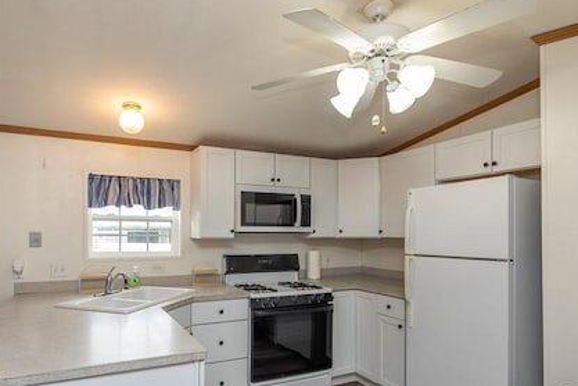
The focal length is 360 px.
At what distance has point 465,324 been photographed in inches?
93.6

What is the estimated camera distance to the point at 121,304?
7.73 feet

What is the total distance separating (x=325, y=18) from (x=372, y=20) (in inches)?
30.9

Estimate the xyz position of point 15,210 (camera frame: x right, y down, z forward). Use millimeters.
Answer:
(-2154, 141, 2620)

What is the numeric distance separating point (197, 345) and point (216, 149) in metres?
2.06

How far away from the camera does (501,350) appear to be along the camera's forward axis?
218cm

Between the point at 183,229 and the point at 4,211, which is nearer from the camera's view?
the point at 4,211

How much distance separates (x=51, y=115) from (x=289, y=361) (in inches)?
107

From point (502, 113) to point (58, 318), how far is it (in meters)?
3.53

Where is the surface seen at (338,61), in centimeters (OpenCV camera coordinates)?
(29, -80, 239)

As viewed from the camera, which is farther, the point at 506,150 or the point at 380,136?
the point at 380,136

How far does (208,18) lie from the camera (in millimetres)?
1879

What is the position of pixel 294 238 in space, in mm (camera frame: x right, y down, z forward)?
(42, 508, 3852)

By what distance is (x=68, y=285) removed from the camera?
2739 millimetres

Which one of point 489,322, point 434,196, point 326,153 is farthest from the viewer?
point 326,153

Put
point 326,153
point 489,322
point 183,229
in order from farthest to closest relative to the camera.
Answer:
point 326,153, point 183,229, point 489,322

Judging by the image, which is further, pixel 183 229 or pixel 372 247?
pixel 372 247

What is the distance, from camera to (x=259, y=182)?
3408mm

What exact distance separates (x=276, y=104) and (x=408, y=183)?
1.46 m

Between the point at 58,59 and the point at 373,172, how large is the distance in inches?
112

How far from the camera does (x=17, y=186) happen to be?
2.65 metres

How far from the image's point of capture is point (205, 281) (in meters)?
3.30

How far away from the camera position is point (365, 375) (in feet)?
10.6
